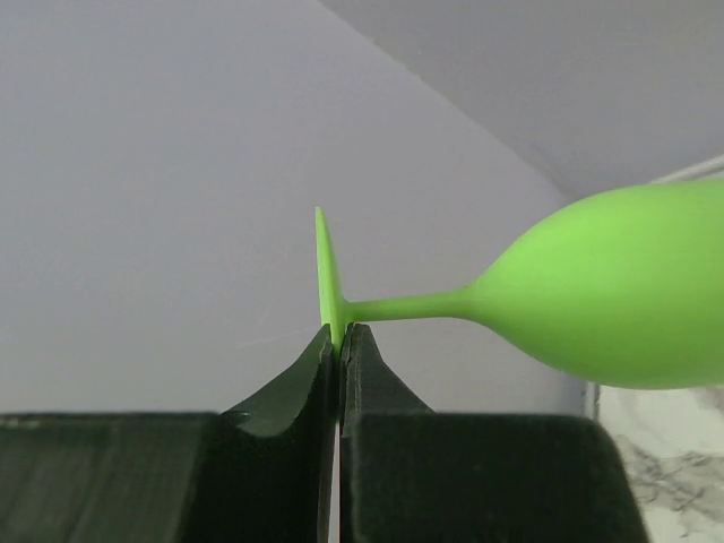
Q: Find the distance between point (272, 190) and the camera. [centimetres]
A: about 39.3 centimetres
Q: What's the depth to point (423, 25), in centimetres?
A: about 48.0 centimetres
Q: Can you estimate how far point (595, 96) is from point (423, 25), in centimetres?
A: about 22.1 centimetres
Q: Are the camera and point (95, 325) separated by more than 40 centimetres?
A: nope
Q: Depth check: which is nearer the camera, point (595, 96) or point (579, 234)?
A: point (579, 234)
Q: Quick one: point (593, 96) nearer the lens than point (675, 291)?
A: nope
